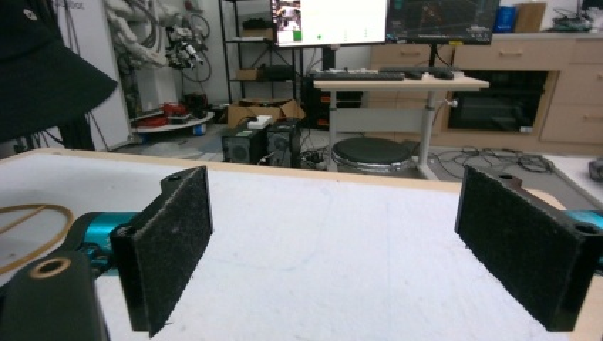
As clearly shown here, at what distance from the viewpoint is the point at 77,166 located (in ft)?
1.752

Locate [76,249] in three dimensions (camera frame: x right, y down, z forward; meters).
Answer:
(-0.050, 0.018, 0.068)

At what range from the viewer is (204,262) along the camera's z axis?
0.297 metres

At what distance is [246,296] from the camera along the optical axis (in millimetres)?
256

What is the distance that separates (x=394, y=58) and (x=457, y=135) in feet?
2.672

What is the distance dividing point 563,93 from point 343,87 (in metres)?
1.864

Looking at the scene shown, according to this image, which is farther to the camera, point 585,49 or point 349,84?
point 585,49

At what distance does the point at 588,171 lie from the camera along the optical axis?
2.006m

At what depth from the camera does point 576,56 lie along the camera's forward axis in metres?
2.104

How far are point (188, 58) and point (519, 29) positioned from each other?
2751 millimetres

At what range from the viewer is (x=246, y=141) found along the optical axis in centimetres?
166.8

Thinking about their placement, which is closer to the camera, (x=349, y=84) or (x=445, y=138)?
(x=349, y=84)

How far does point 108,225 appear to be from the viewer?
74 mm

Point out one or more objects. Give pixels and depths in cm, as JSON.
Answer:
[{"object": "desk", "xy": [398, 85], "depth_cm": 143.1}]

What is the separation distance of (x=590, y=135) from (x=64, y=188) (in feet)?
10.101

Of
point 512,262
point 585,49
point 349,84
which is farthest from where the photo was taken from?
point 585,49

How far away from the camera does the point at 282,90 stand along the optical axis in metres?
3.406

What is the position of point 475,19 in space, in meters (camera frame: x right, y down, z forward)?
(0.912, -0.789, 1.602)
